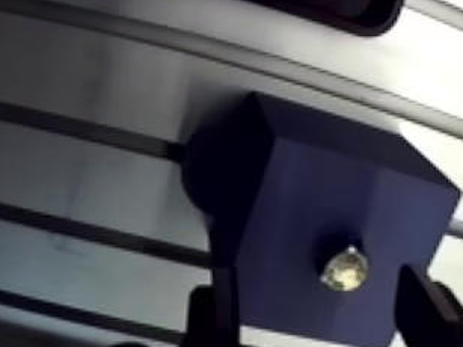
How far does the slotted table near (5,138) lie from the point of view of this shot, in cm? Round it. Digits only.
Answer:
25
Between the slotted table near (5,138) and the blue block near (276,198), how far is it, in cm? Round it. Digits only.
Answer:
14
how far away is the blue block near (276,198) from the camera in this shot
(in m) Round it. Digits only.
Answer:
0.20
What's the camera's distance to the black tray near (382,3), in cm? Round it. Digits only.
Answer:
22
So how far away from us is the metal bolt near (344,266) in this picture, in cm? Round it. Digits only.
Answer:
20
